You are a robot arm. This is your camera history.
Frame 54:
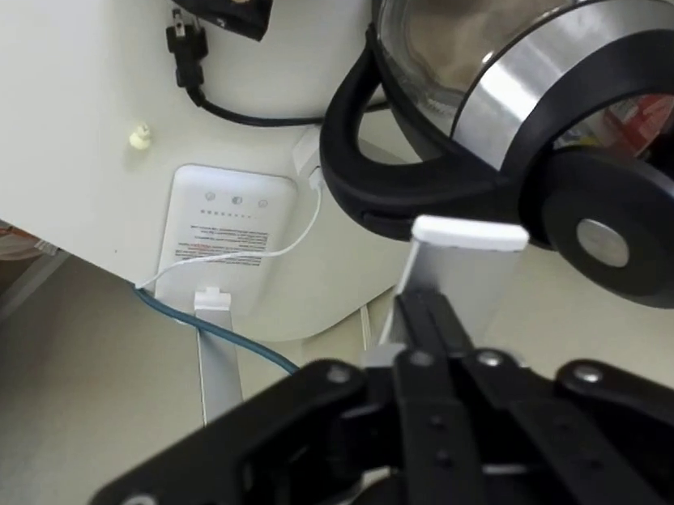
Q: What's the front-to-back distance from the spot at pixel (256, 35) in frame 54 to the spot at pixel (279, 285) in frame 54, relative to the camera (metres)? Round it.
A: 0.26 metres.
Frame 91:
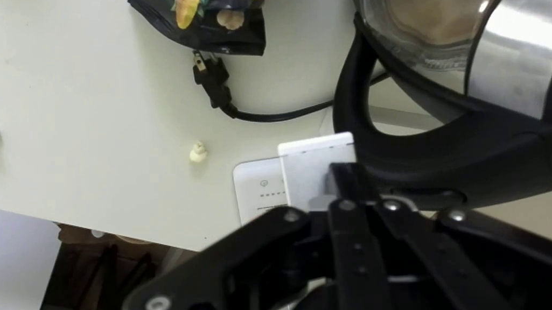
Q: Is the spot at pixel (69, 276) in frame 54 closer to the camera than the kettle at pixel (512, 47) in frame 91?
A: No.
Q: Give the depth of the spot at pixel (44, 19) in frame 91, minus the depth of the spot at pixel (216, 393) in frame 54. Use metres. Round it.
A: -0.21 metres.
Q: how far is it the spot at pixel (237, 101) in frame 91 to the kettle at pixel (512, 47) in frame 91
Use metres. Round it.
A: 0.24 metres.
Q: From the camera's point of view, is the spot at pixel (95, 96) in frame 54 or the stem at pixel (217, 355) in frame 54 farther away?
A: The stem at pixel (217, 355) in frame 54.
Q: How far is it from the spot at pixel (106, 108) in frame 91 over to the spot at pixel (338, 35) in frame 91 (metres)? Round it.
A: 0.22 metres.
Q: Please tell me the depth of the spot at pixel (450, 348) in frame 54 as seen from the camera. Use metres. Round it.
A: 0.14 metres.
